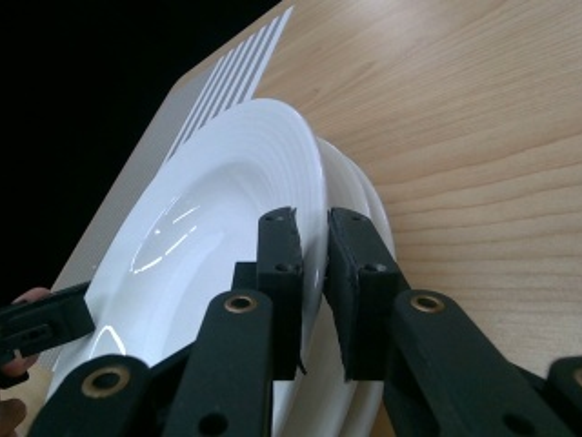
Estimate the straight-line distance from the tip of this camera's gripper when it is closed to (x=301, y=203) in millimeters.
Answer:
14

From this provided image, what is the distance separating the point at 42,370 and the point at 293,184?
1.331ft

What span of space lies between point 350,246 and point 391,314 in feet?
0.06

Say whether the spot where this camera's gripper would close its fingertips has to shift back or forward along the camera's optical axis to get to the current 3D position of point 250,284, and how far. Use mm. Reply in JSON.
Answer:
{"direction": "back", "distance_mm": 25}

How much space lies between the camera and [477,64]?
0.20m

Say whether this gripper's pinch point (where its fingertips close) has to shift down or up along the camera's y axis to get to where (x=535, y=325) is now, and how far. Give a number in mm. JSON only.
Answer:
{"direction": "down", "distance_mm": 25}

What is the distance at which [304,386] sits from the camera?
0.309 feet

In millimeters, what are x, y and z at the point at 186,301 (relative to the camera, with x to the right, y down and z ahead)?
(-59, 46, 219)

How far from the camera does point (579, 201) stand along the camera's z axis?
0.444ft

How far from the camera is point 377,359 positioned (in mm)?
79

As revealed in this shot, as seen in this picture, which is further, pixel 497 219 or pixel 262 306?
pixel 497 219

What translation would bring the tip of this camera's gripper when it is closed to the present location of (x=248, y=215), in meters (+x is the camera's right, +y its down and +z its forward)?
(-0.026, -0.010, 0.080)

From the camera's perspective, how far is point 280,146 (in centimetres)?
15.1

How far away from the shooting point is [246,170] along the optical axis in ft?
0.59

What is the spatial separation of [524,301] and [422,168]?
8.0cm

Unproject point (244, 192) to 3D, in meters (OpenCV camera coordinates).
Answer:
(-0.023, -0.013, 0.190)

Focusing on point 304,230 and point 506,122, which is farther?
point 506,122

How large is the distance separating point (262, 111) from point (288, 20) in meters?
0.33

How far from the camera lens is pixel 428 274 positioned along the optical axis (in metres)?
0.16

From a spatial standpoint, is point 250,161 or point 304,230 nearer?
point 304,230

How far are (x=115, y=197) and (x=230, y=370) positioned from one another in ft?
1.88

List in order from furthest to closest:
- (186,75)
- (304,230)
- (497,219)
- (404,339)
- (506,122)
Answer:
(186,75), (506,122), (497,219), (304,230), (404,339)

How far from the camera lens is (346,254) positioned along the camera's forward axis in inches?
3.30

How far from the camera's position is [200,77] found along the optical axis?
585mm

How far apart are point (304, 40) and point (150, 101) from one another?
101.4 cm

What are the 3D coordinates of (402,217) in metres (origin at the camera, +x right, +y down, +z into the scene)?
(0.051, 0.000, 0.182)

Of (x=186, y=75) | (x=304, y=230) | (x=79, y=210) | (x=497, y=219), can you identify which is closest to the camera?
(x=304, y=230)
